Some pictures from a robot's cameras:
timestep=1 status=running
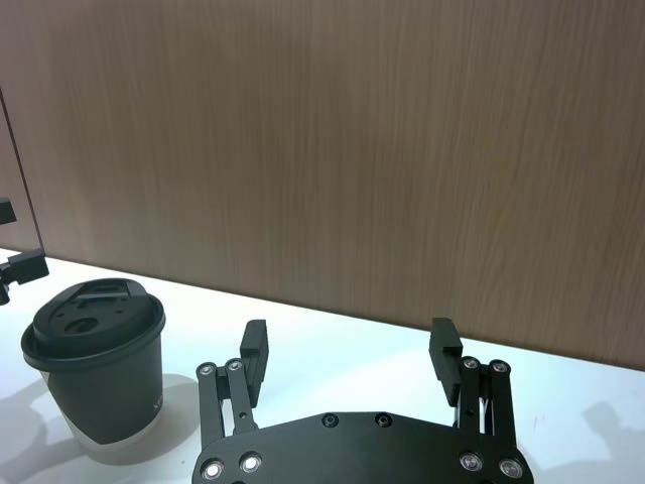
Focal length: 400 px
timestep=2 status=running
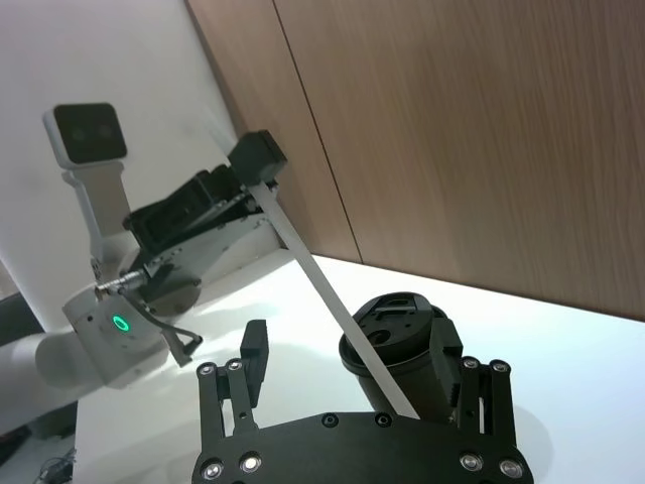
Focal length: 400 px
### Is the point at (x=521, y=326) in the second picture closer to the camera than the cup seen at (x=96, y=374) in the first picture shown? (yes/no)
No.

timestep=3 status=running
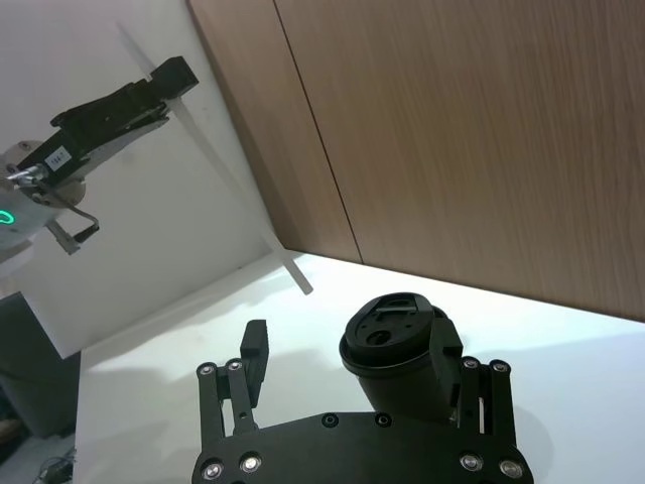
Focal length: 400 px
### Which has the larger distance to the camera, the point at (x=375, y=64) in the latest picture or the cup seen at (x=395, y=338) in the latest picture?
The point at (x=375, y=64) in the latest picture.

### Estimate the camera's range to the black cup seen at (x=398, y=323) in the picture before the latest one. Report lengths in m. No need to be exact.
0.30 metres.

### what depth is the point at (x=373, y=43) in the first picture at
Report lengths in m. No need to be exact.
0.35 metres.

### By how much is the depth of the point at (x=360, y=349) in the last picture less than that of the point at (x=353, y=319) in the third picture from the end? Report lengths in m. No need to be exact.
0.17 metres.

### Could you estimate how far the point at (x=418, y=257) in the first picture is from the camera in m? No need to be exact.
0.41 metres.

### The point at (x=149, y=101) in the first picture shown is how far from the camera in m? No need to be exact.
0.44 metres.

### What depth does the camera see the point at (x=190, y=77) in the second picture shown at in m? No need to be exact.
0.86 metres.

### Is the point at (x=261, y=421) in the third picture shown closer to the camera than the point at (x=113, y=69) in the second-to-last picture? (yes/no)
Yes.

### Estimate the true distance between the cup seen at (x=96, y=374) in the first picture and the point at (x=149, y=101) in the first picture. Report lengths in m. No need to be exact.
0.32 metres.

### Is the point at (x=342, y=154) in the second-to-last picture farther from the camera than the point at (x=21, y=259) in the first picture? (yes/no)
Yes.

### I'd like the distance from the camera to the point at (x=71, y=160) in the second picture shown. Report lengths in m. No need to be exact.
0.26 metres.

